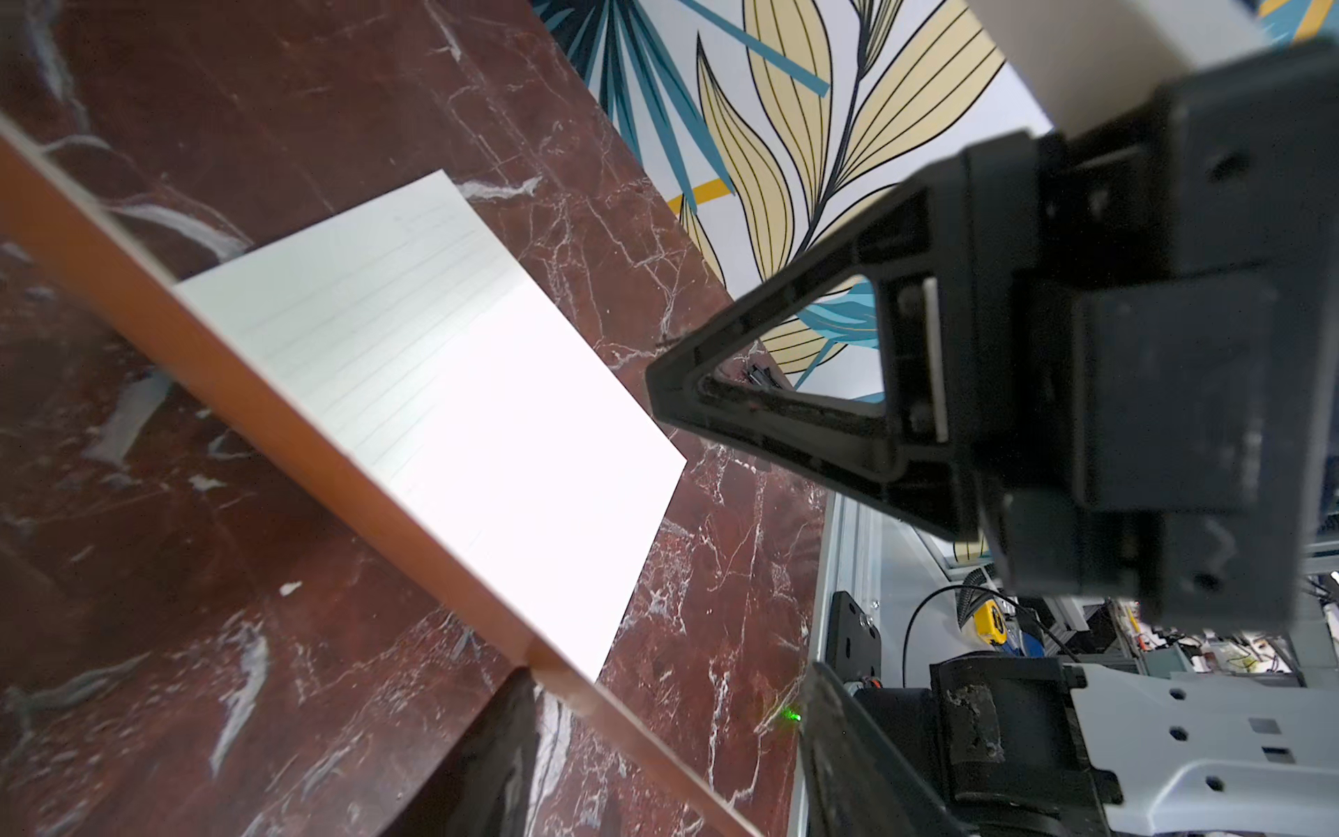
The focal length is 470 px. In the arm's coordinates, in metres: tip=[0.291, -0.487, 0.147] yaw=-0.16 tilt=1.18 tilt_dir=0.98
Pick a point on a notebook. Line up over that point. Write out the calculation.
Notebook: at (388, 315)
Where the gripper would land: (421, 693)
Gap right in the picture: about -0.051 m
Gap up in the picture: about 0.135 m
Picture right, in the arm's axes = (cos(yaw), sin(yaw)) = (cos(-0.16), sin(-0.16)) = (0.987, -0.159)
Picture up, in the arm's axes = (-sin(yaw), cos(yaw)) = (0.159, 0.987)
Move = gap right * picture right + gap up * picture up = -0.051 * (0.987, -0.159) + 0.135 * (0.159, 0.987) = (-0.029, 0.141) m
Target = tip + move = (0.291, -0.487) + (-0.029, 0.141) = (0.262, -0.346) m
Distance to move = sqrt((-0.029)^2 + 0.141^2) = 0.144 m
Lined up to begin with (within 0.02 m)? 0.144 >= 0.02, so no
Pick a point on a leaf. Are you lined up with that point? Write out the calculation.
Leaf: at (755, 172)
Where the gripper would land: (421, 693)
Gap right in the picture: about 0.176 m
Gap up in the picture: about 0.402 m
Picture right, in the arm's axes = (cos(yaw), sin(yaw)) = (cos(-0.16), sin(-0.16)) = (0.987, -0.159)
Picture up, in the arm's axes = (-sin(yaw), cos(yaw)) = (0.159, 0.987)
Move = gap right * picture right + gap up * picture up = 0.176 * (0.987, -0.159) + 0.402 * (0.159, 0.987) = (0.238, 0.369) m
Target = tip + move = (0.291, -0.487) + (0.238, 0.369) = (0.529, -0.118) m
Distance to move = sqrt(0.238^2 + 0.369^2) = 0.439 m
Lined up (within 0.02 m)? 0.439 >= 0.02, so no
